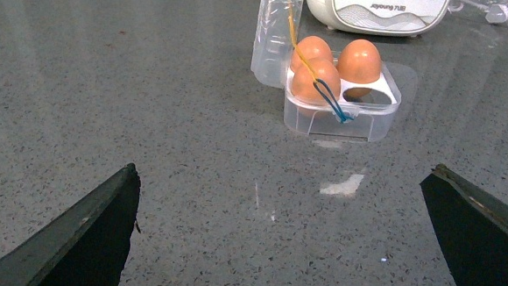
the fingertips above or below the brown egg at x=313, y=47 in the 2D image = below
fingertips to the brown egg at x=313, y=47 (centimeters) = 24
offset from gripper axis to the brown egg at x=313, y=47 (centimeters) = right 5 / down 5
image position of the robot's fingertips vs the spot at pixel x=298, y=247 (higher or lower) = higher
